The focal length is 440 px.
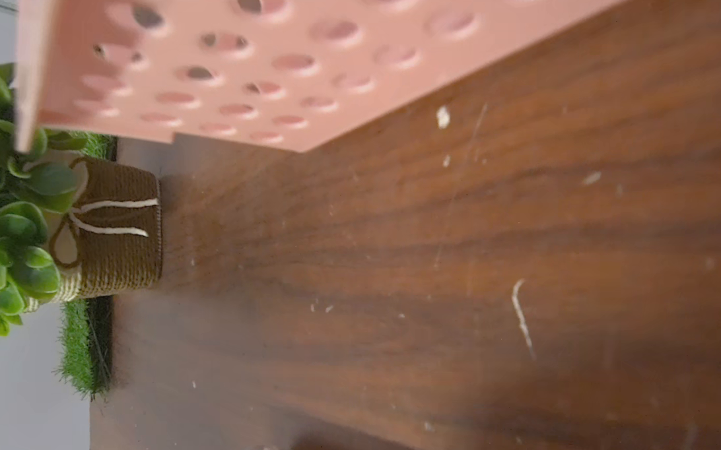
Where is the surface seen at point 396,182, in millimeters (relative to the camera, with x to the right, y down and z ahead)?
(10, -10, 124)

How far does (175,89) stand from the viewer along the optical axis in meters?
0.095

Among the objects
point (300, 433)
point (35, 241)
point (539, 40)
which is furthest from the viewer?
point (35, 241)

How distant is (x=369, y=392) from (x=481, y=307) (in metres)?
0.048

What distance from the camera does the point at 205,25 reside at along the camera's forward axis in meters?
0.074

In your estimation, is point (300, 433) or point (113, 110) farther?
point (300, 433)

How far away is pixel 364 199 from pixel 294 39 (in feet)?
0.195

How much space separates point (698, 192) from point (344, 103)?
75 millimetres

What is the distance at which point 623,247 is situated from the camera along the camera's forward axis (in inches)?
3.10

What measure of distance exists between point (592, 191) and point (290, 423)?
13.0cm

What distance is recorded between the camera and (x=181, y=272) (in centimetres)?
27.5

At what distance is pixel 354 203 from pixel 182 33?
0.236 feet

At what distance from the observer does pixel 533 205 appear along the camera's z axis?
92 millimetres

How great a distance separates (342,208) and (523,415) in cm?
7.8

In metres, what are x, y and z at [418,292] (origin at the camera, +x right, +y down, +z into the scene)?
(0.015, 0.017, 0.115)

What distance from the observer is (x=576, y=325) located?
0.275 ft

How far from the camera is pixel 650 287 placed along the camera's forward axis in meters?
0.075

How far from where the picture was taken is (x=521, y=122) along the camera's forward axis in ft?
0.313

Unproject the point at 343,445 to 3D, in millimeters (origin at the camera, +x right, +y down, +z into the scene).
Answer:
(-6, 67, 138)

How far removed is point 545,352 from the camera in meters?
0.088

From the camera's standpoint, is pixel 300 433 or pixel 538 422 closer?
pixel 538 422

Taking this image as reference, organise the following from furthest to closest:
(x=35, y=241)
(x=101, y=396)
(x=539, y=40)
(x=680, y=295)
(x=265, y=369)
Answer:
1. (x=101, y=396)
2. (x=35, y=241)
3. (x=265, y=369)
4. (x=539, y=40)
5. (x=680, y=295)

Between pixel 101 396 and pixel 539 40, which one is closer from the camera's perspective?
pixel 539 40
